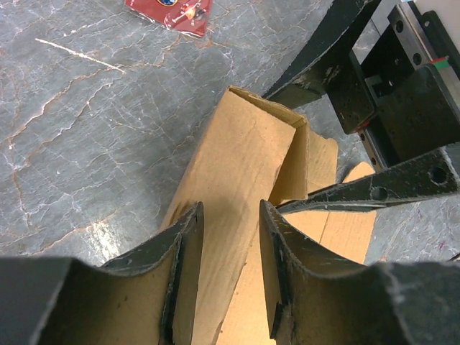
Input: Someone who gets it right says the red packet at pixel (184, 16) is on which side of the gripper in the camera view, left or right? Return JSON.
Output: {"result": "left"}
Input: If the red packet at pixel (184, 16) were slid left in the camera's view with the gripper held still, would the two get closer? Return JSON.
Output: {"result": "no"}
